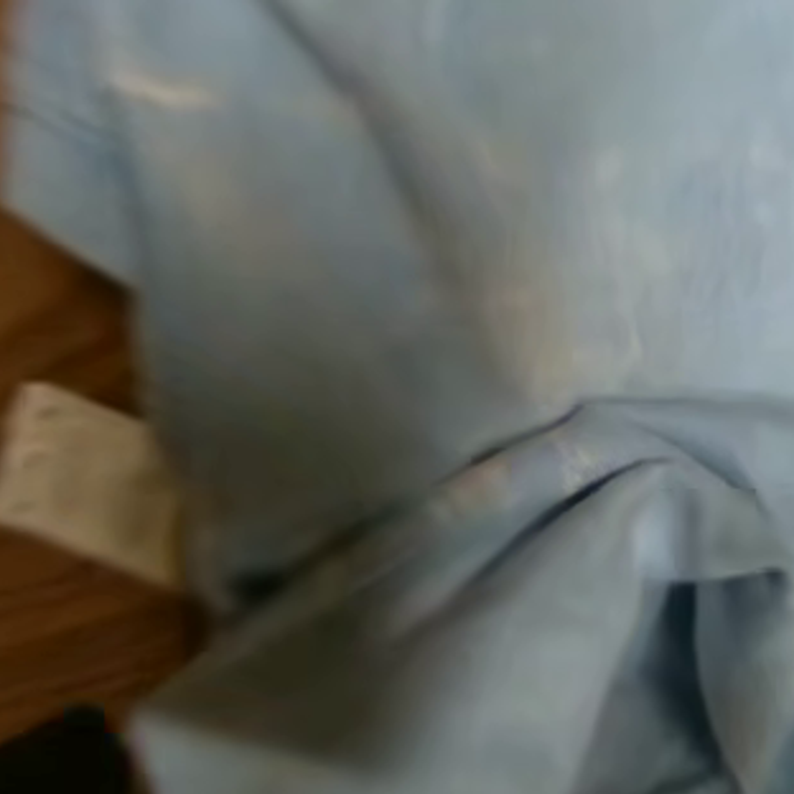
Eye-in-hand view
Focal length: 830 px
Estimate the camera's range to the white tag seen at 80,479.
It's 14.9 centimeters away.
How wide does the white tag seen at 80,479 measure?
3.4 centimeters wide.
